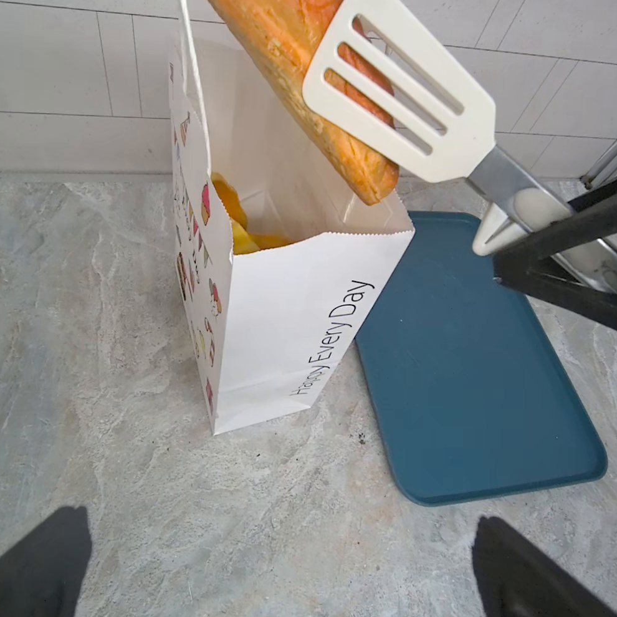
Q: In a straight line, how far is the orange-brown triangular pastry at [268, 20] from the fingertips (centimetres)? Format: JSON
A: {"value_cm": 18.5}
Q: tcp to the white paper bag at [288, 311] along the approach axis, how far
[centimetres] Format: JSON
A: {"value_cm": 18.2}
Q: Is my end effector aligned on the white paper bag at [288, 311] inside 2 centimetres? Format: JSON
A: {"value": false}
